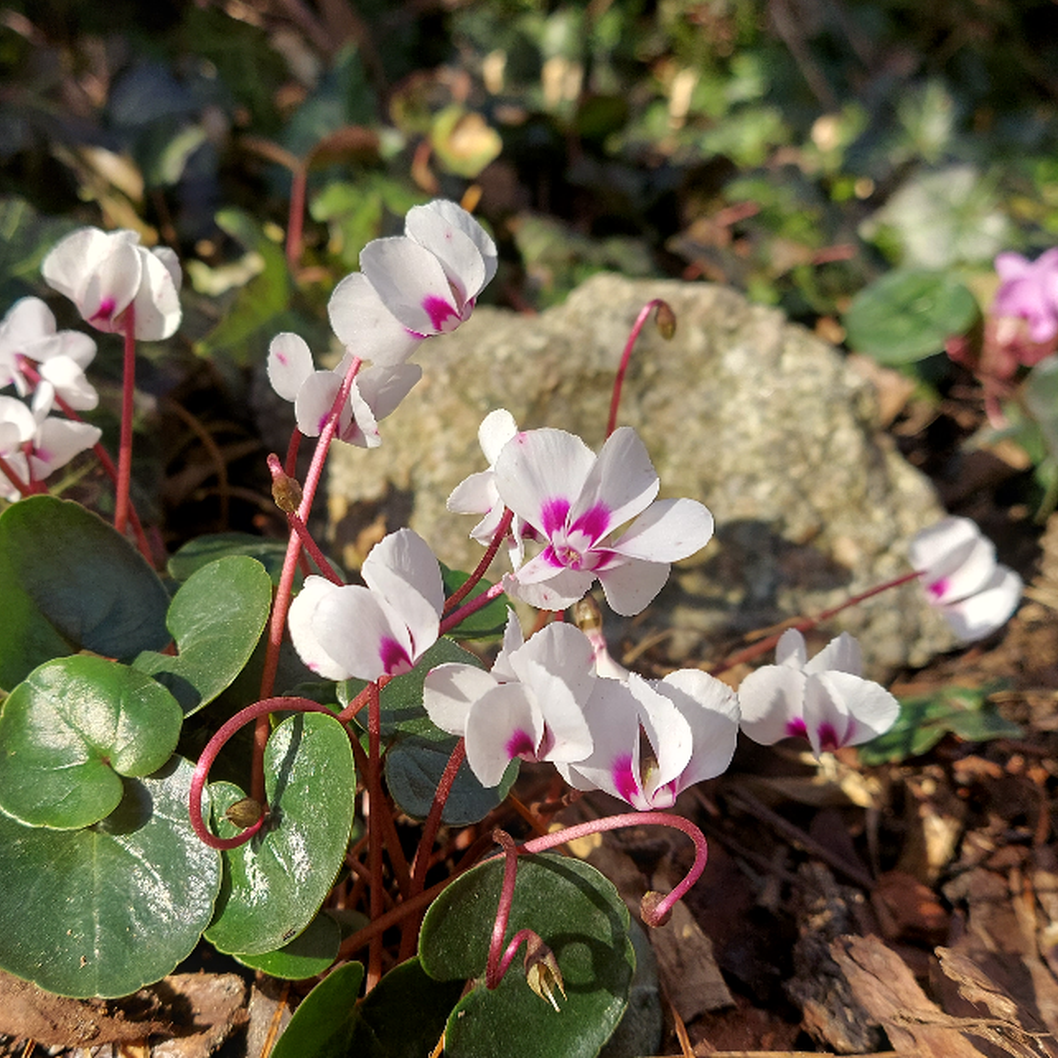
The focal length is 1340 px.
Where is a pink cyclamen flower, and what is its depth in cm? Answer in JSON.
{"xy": [592, 516], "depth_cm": 14.9}
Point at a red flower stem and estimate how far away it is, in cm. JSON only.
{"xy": [290, 577], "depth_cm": 16.5}
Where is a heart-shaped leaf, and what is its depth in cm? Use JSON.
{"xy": [78, 887], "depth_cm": 15.6}
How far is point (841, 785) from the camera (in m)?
0.242
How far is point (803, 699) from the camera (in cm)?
17.2
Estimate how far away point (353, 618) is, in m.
0.141
